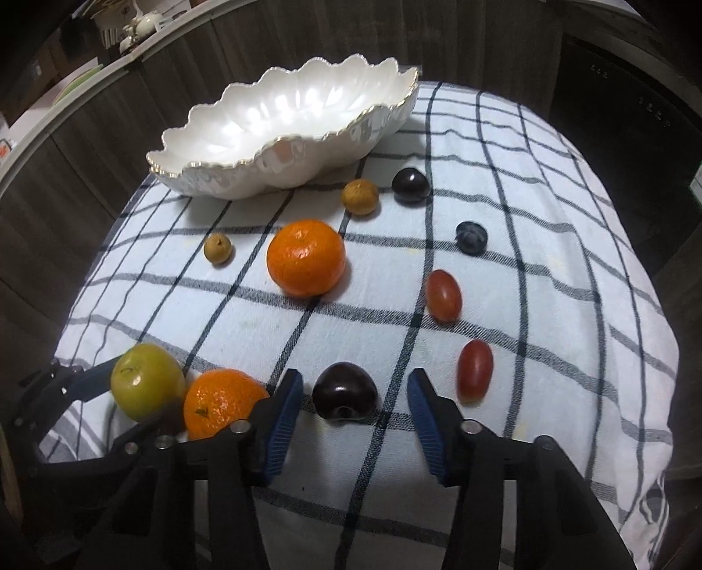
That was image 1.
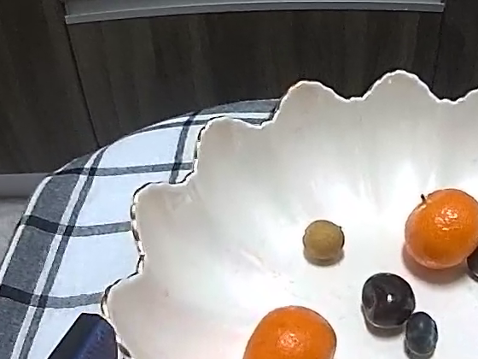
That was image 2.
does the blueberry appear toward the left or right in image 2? right
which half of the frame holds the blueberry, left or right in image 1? right
